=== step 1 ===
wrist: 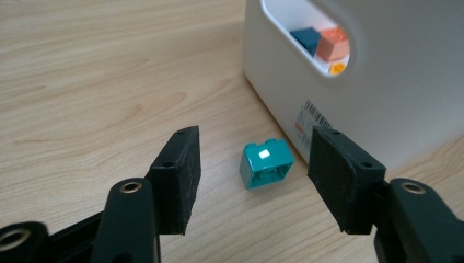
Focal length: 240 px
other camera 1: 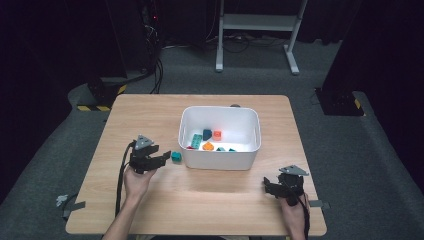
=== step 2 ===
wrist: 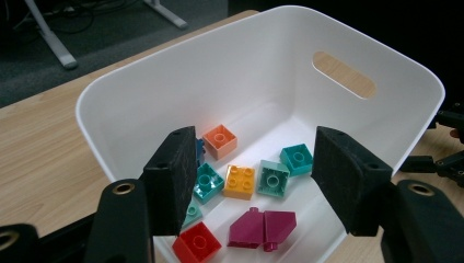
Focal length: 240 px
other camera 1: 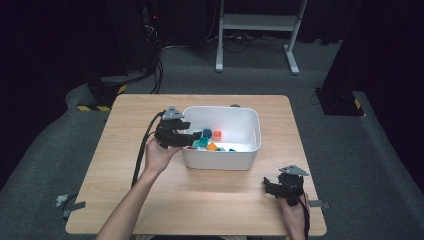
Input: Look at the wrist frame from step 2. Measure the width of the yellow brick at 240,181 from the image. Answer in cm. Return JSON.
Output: {"value_cm": 3.1}
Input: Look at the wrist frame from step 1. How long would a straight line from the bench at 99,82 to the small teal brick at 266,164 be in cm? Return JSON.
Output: {"value_cm": 18.3}
